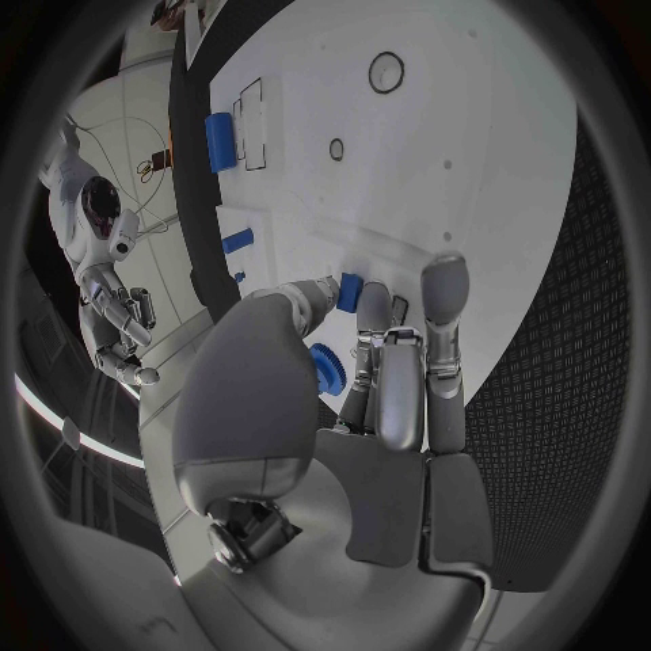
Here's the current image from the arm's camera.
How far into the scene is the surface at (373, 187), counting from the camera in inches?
3.7 in

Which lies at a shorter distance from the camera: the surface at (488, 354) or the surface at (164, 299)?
The surface at (488, 354)

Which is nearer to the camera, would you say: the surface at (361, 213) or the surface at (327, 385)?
The surface at (361, 213)

